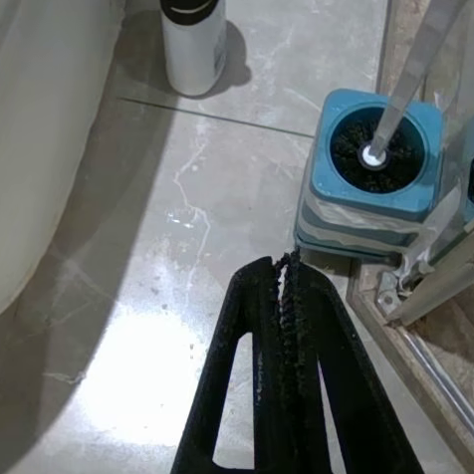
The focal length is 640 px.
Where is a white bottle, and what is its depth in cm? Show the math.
Location: (183, 35)
Opposite edges: (161, 24), (225, 24)
Size in pixels = 225 − 161 = 64 px
Actual size ≈ 6.0 cm
Depth = focal length × actual size ÷ size in pixels = 640 × 6.0 ÷ 64 = 60.0 cm
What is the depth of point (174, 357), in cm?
64.9
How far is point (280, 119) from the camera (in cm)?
70.2
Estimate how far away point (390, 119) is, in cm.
46.1
